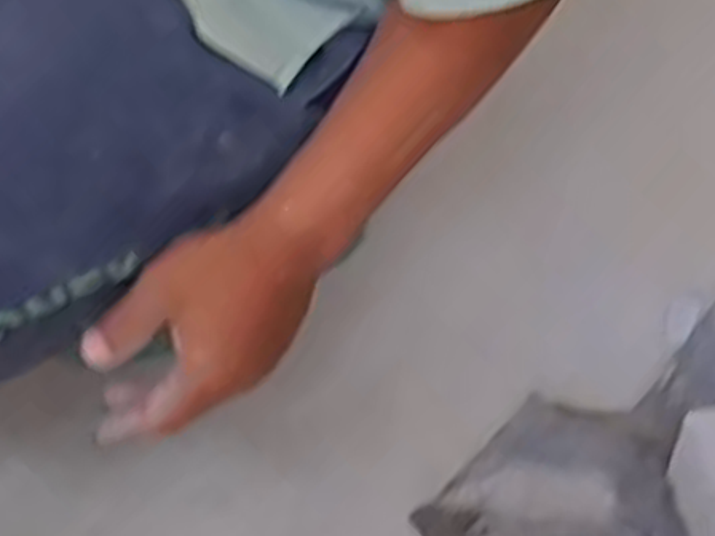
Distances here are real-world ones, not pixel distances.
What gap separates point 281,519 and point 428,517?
0.098m

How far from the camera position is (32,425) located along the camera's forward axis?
2.558 feet

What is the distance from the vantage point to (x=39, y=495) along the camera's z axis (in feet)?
2.419

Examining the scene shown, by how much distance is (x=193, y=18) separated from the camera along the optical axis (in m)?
0.601

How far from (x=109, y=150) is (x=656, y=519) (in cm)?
43.0

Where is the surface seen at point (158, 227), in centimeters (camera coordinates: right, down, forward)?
(-10.9, -2.2, 59.8)

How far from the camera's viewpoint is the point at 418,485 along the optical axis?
0.769 meters

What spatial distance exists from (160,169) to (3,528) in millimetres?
289

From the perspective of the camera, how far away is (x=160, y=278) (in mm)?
577

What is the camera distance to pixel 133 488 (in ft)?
2.415

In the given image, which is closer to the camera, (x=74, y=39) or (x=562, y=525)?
(x=74, y=39)

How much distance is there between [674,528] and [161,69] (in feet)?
1.453

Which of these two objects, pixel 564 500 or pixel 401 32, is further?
pixel 564 500

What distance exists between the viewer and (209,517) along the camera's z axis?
0.714m

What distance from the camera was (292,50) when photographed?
60.5 cm

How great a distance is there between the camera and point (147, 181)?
0.588 m

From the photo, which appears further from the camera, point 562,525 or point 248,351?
point 562,525

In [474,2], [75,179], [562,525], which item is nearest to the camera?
[474,2]

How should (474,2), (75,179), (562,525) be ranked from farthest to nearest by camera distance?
1. (562,525)
2. (75,179)
3. (474,2)

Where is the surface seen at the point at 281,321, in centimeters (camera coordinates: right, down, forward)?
(-4.1, 2.9, 58.0)

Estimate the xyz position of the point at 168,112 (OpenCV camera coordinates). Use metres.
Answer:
(-0.103, -0.085, 0.595)

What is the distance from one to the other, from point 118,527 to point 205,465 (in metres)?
0.070

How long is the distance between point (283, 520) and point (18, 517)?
179mm
